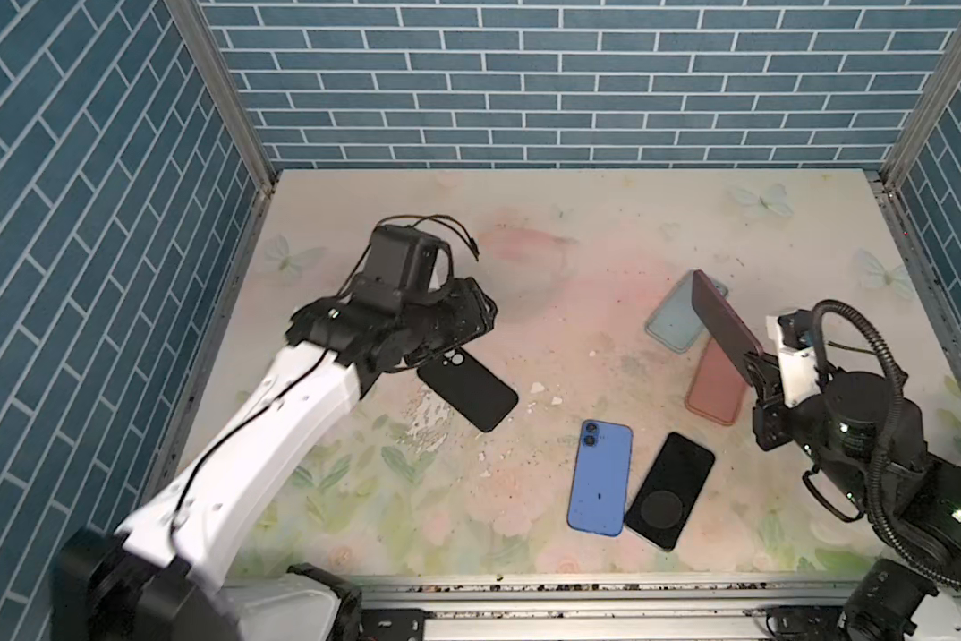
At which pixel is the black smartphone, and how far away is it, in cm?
(671, 486), 87.0 cm
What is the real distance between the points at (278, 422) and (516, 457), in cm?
47.1
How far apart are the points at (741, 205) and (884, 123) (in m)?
0.295
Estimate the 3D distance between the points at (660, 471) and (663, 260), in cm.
36.8
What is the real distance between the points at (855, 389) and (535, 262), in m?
0.618
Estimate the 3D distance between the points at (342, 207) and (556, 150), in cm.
41.0
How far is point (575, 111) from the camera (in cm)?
115.8
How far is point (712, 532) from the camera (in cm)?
83.6
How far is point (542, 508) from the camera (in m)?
0.854
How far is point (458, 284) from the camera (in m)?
0.714
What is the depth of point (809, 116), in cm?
117.6
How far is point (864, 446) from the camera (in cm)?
53.9
